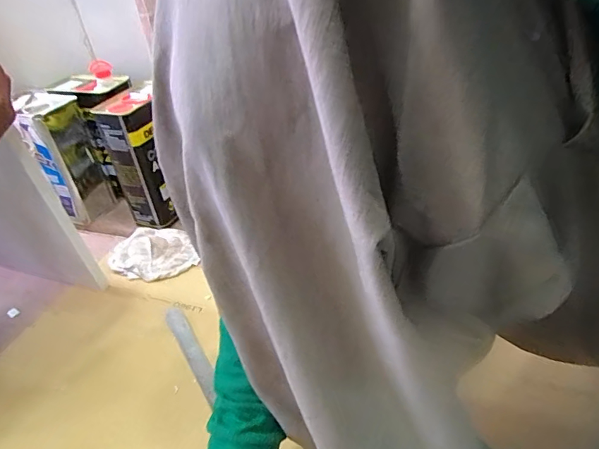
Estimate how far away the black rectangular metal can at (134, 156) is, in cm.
92.1
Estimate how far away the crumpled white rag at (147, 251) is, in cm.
88.2
